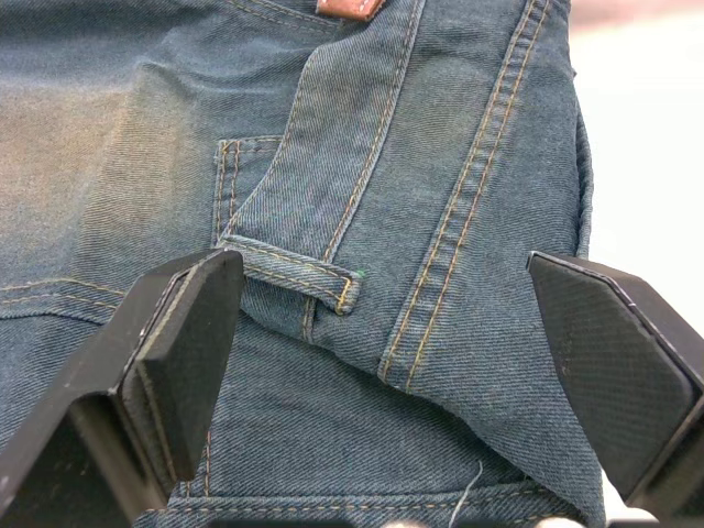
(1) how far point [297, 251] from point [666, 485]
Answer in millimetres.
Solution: 124
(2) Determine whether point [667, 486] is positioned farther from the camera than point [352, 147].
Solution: no
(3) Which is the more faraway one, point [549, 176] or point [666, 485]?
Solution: point [549, 176]
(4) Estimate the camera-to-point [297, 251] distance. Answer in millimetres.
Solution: 161
